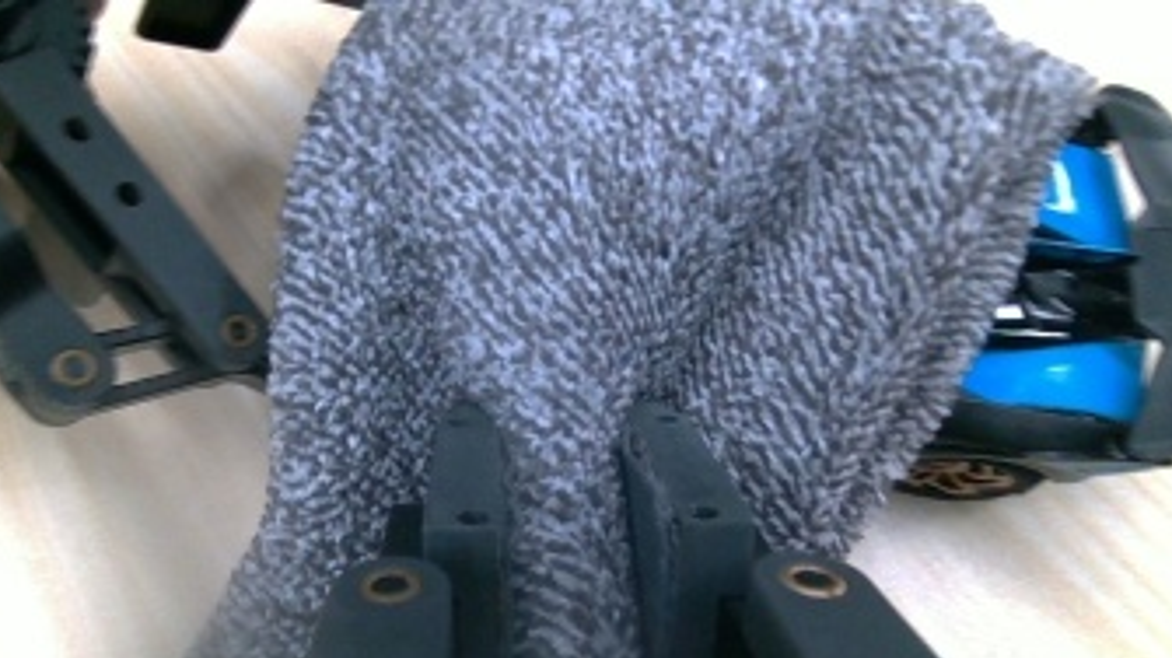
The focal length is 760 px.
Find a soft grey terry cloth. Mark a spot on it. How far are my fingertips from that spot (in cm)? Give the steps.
Where the fingertips would meet: at (552, 463), depth: about 11.2 cm
Soft grey terry cloth: at (662, 229), depth: about 9.5 cm
Forward = object depth - fingertip depth = 9.5 - 11.2 = -1.7 cm
Right of the fingertips: about 1.3 cm
Down from the fingertips: about -3.0 cm
Straight-line distance = sqrt(forward^2 + right^2 + down^2) = sqrt((-1.7)^2 + 1.3^2 + (-3.0)^2) = 3.7 cm
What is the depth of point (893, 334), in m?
0.091
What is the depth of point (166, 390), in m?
0.110
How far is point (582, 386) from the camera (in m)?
0.093
